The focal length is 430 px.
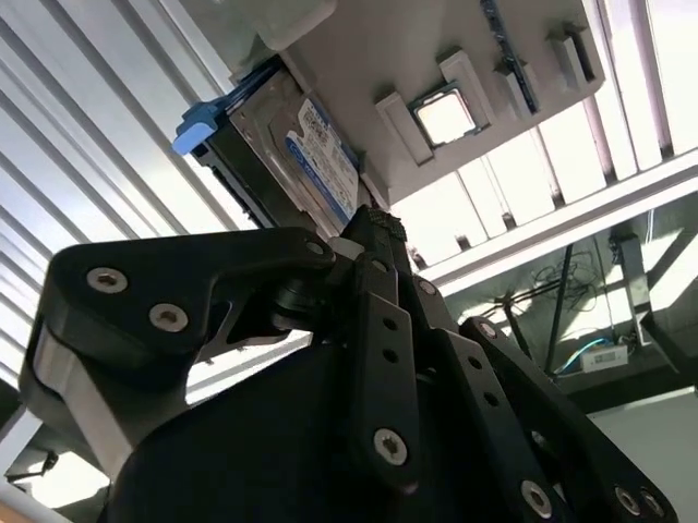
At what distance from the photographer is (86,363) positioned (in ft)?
0.226

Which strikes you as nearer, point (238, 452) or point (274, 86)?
point (238, 452)

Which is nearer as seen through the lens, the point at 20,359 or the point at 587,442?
the point at 587,442

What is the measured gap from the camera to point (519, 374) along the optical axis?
10.6 cm

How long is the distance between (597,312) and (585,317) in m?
0.041

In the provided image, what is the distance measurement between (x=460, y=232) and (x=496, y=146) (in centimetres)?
7.7

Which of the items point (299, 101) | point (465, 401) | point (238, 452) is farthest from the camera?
point (299, 101)

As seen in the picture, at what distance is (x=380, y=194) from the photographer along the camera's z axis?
11.90 inches

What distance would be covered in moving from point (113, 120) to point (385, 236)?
26.7 centimetres

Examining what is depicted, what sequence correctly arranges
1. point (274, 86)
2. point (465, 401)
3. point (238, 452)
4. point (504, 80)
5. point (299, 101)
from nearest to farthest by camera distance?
point (238, 452) → point (465, 401) → point (274, 86) → point (299, 101) → point (504, 80)

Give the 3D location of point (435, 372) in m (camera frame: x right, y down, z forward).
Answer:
(0.020, 0.025, 0.098)

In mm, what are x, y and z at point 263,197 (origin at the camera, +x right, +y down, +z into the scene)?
(-34, -25, 175)

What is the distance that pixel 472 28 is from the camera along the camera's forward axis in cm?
26.8

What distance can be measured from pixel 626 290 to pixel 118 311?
1612 millimetres

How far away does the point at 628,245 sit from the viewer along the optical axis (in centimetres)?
122.8

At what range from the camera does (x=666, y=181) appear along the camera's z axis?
0.326 m

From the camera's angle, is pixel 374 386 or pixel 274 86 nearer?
pixel 374 386

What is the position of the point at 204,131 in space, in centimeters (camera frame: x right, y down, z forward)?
(-5.0, -4.5, 15.1)

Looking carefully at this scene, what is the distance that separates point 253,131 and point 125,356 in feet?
0.398

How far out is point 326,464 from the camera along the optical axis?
65 millimetres

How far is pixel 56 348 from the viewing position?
0.232ft

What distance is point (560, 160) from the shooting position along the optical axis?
32.2cm

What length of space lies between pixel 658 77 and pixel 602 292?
4.246 ft
